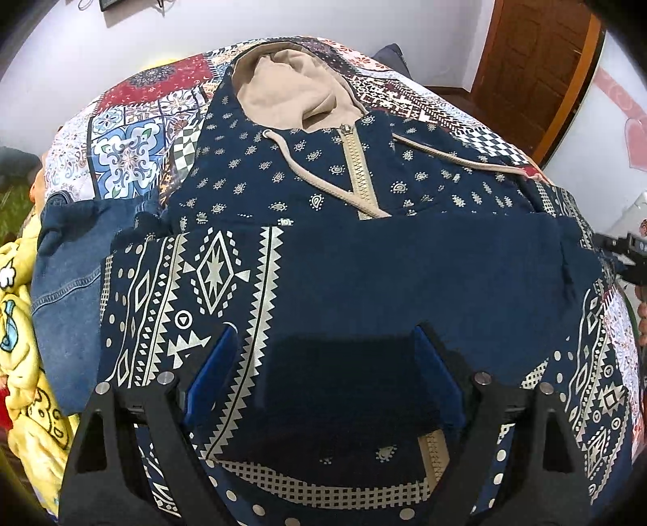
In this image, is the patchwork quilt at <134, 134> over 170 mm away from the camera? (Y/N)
Y.
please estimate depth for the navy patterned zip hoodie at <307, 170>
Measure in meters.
Depth: 0.167 m.
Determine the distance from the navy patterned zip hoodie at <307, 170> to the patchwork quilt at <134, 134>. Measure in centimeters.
Roughly 31.4 cm.
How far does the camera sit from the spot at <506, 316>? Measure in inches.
Roughly 5.1 in from the viewpoint.
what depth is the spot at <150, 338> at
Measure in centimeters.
The camera is 12.2 cm from the spot at <150, 338>.
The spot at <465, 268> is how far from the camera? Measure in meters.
I'd estimate 0.146 m.
